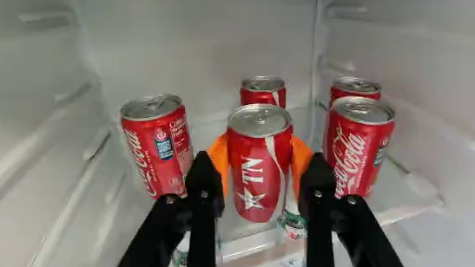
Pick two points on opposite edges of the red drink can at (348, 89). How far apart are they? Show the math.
True size ≈ 5.8 cm
Edge pixels: (330, 93), (379, 84)
Size in the image = √((379 - 330)² + (93 - 84)²) = 50 px
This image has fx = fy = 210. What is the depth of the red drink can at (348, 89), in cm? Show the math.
Depth = focal length · true size / size in the image = 210 · 5.8 / 50 = 24.4 cm
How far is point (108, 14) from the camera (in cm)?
28.5
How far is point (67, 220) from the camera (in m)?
0.212
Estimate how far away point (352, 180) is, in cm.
19.9
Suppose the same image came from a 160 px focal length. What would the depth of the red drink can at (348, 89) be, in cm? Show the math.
Depth = focal length · true size / size in the image = 160 · 5.8 / 50 = 18.6 cm
